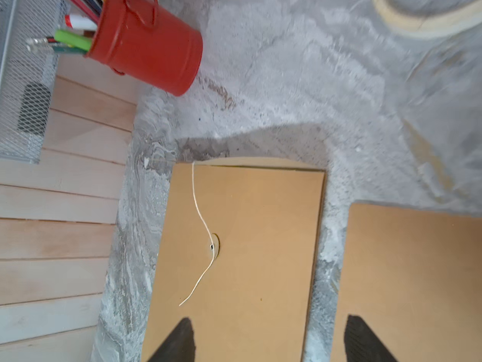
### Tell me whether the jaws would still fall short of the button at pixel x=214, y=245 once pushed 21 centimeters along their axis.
No.

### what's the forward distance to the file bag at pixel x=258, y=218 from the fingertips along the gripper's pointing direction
131 millimeters more.

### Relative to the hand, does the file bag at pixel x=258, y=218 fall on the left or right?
Left.

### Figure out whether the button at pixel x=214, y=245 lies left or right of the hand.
That's left.

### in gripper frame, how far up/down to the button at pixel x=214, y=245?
For the arm to point straight at the button at pixel x=214, y=245, its up/down shift in the gripper's own frame is 82 millimeters down.

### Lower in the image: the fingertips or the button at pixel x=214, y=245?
In the image, the fingertips appear lower than the button at pixel x=214, y=245.

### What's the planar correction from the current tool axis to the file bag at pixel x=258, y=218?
It's 15 millimeters to the left and 39 millimeters down in the gripper's frame.

